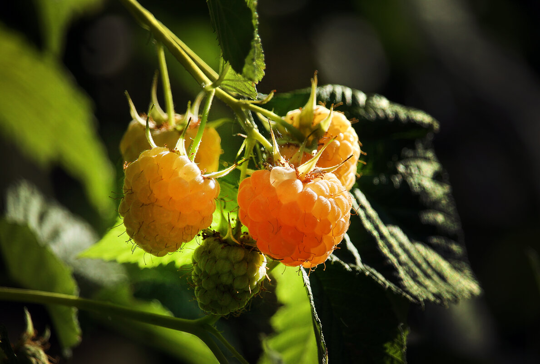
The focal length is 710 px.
(1) I want to know how far the spot at (388, 271) is from the camera.
Options: 0.270 m | 0.192 m | 0.137 m
Solution: 0.137 m
(2) What's the z-distance of the ripe orange raspberry at (294, 214) from the camera?
Options: 0.112 m | 0.194 m
Solution: 0.112 m
(3) Camera-to-sunlit green leaf at (239, 85) range?
Options: 0.084 m | 0.245 m | 0.120 m | 0.171 m
Solution: 0.120 m
(4) I'd like the distance from the camera to the unripe green raspberry at (226, 275).
Options: 0.120 m | 0.035 m | 0.053 m | 0.079 m
Solution: 0.120 m
(5) Under 0.2 m from the camera, the green stem at (166, 85)?
Options: Yes | No
Solution: Yes
(6) Where along the depth axis is the spot at (219, 91), counting from the camera?
Options: 0.058 m | 0.126 m
Solution: 0.126 m
(7) The spot at (371, 292) — depth?
Options: 0.136 m | 0.198 m
Solution: 0.136 m
(8) The spot at (369, 225) is how far from the camera?
Options: 0.140 m | 0.279 m
Solution: 0.140 m
